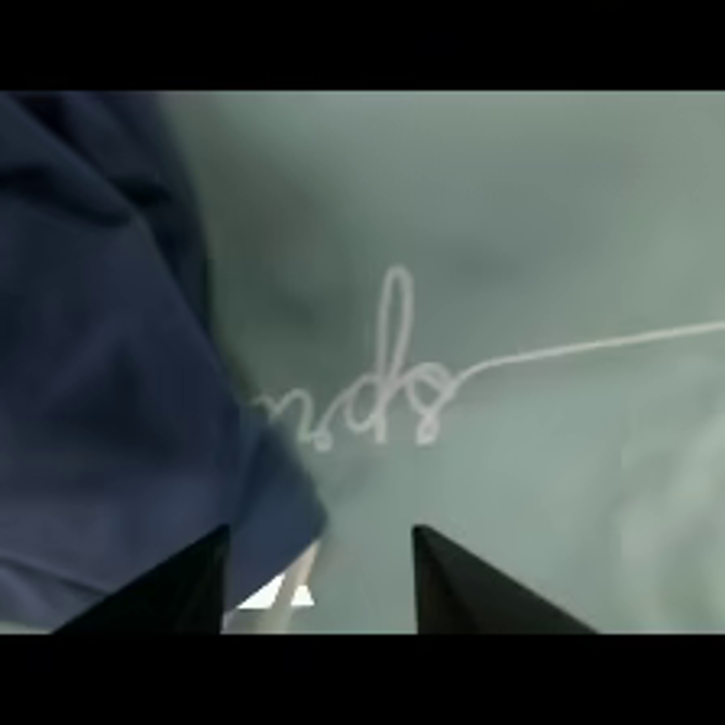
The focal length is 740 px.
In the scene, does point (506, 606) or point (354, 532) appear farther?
point (354, 532)

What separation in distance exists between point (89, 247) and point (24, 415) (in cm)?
6.1

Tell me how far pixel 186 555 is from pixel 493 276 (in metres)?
0.102

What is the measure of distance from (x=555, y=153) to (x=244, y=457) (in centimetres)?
12.5

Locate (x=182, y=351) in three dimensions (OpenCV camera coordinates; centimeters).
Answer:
(-4.0, -1.5, 22.2)

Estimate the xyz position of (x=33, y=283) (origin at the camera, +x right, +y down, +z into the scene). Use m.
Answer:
(-0.085, -0.036, 0.225)

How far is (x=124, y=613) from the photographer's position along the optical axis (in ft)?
0.449

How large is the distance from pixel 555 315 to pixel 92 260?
132 millimetres

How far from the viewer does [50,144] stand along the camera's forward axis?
206 mm

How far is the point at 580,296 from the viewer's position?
18.3cm

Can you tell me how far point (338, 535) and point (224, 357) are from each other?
0.219ft

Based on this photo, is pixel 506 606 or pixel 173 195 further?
pixel 173 195

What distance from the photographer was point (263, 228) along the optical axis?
7.94 inches

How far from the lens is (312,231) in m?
0.198

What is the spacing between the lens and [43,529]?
25.4 centimetres

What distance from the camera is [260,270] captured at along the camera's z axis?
207 mm

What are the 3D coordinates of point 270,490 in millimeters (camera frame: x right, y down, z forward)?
(-14, 28, 237)

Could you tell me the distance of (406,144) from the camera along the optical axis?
7.15 inches

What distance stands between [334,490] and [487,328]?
0.070 meters

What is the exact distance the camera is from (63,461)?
244mm
